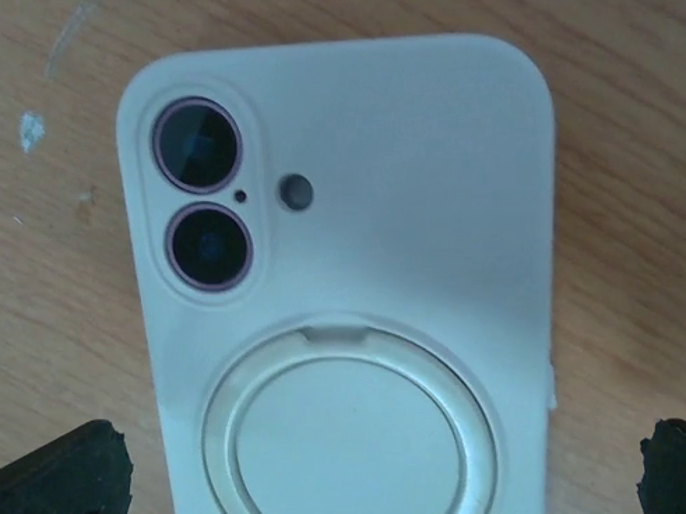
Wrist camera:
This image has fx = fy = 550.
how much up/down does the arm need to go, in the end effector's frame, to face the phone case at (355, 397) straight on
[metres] Nudge it 0.003 metres up.
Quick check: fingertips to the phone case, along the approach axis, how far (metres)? The phone case: 0.011 metres.
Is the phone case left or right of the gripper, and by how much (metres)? About 0.006 metres left.
